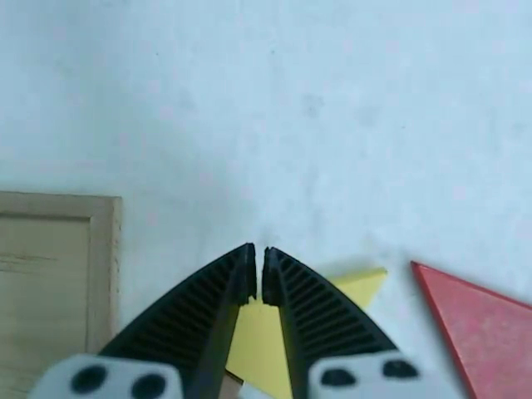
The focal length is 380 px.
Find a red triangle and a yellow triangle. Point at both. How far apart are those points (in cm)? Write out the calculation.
Red triangle: pixel (486, 326), depth ≈ 15.0 cm
Yellow triangle: pixel (258, 357), depth ≈ 16.3 cm
Difference across the image ≈ 9.2 cm
Depth difference = 16.3 − 15.0 = 1.3 cm
Distance = √(difference across the image² + depth difference²) = √(9.2² + 1.3²) = 9.3 cm
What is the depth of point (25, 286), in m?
0.185
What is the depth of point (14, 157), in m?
0.183
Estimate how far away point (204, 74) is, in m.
0.167
